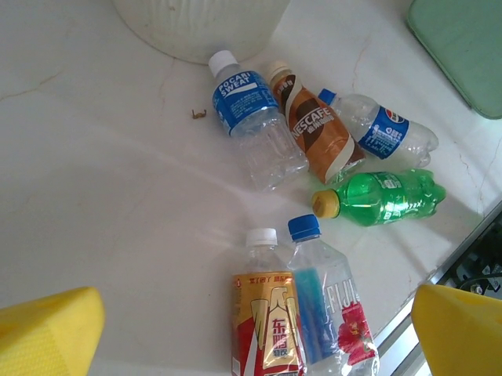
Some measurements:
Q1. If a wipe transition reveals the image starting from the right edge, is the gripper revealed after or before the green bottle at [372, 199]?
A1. After.

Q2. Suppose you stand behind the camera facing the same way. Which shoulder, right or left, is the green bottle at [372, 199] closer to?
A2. Right.

